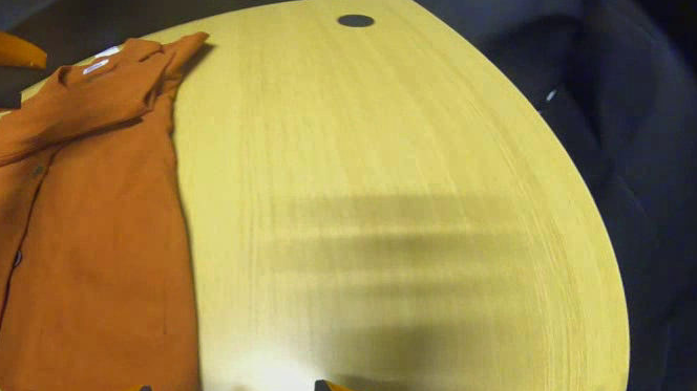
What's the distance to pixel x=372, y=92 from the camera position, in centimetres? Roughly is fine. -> 34 centimetres.
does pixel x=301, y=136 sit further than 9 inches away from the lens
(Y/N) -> Y.
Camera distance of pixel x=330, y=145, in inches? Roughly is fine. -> 12 inches.
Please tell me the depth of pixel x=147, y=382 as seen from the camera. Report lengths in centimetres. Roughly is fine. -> 16 centimetres.
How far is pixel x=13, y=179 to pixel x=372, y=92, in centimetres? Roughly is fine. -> 47 centimetres.
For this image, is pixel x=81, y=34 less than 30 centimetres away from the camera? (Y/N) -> N.
